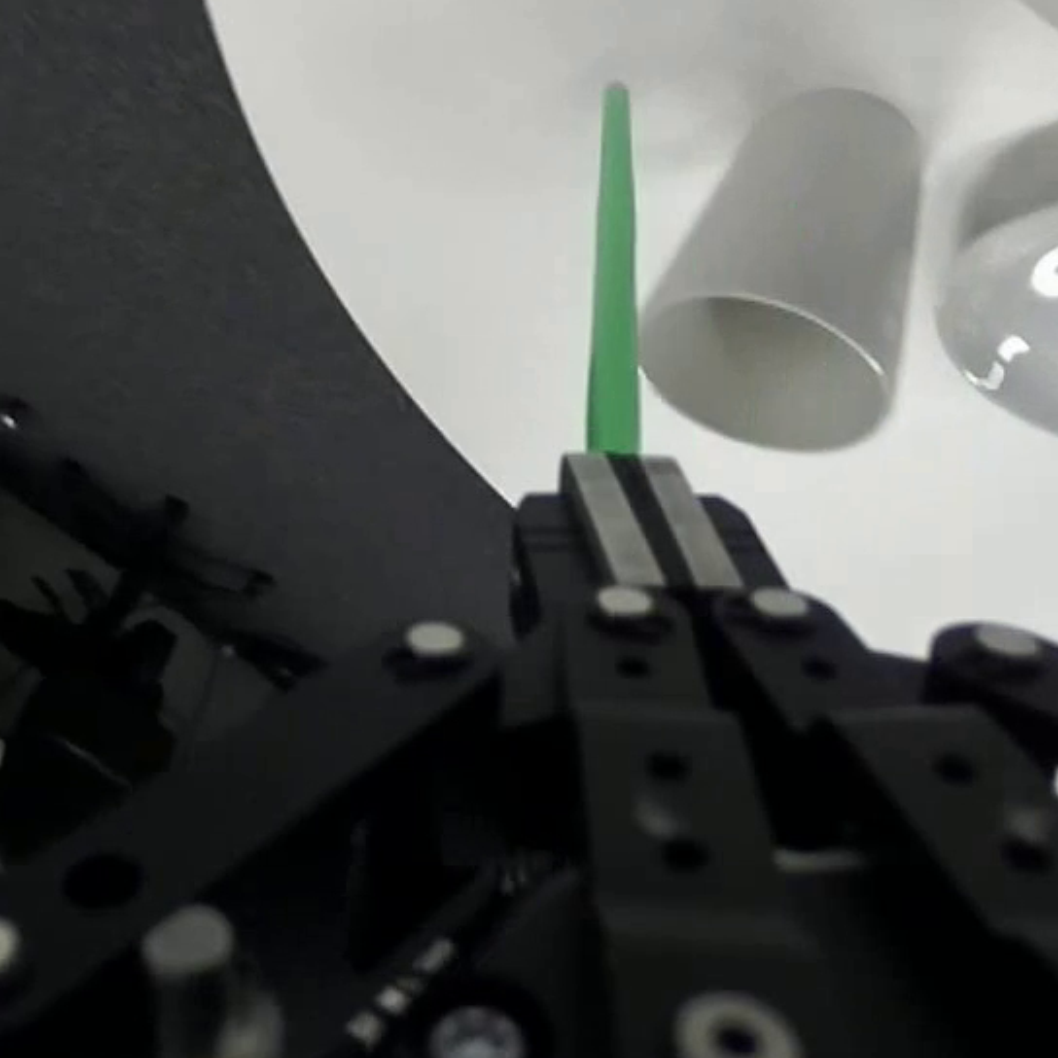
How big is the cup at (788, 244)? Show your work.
Real size ≈ 12.6 cm
Edges: (748, 442), (820, 92)
Apparent size = √((820 − 748)² + (442 − 92)²) = 357 px
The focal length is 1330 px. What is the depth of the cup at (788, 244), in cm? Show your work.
Distance = focal length × real size ÷ apparent size = 1330 × 12.6 ÷ 357 = 46.9 cm
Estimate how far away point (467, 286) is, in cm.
68.0
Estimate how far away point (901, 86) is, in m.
0.458
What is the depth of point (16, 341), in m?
3.033
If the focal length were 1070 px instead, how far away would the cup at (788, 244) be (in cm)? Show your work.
Distance = focal length × real size ÷ apparent size = 1070 × 12.6 ÷ 357 = 37.8 cm
